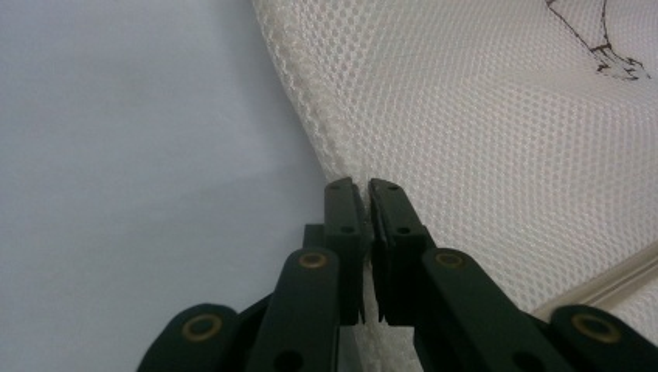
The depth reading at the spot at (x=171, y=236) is 121 mm.
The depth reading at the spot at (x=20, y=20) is 127 mm.
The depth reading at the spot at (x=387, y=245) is 77 mm.
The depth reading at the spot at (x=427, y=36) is 163 mm.
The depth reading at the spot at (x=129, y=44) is 136 mm.
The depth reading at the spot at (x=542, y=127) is 170 mm.
